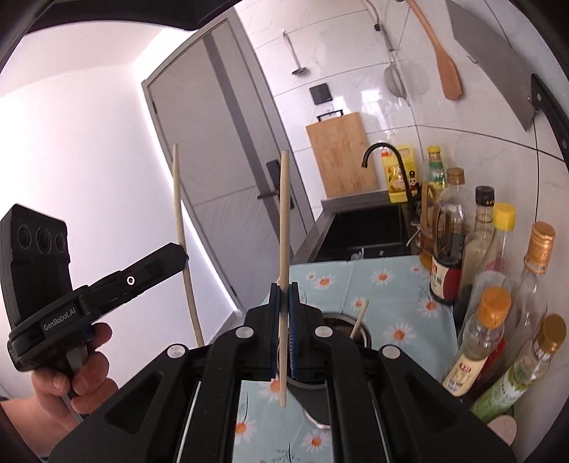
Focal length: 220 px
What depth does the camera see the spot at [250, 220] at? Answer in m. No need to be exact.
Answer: About 1.36 m
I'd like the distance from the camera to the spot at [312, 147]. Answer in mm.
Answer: About 945 mm
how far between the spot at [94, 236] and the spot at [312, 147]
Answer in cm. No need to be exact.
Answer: About 132 cm
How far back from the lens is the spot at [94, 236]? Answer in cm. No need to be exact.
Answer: About 93 cm
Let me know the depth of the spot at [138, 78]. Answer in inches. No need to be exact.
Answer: About 42 in
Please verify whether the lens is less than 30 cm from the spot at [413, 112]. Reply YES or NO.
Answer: NO
